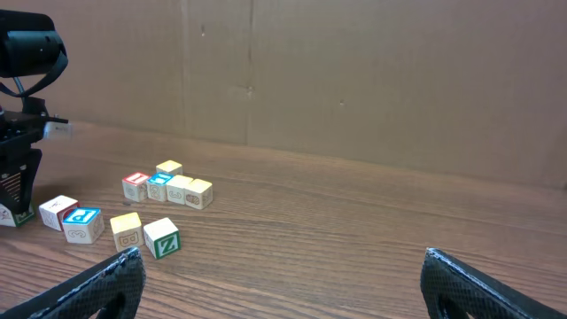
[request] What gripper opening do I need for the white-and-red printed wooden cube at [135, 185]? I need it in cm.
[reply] 3.3 centimeters.
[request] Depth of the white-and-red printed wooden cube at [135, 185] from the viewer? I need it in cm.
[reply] 41.5 centimeters.
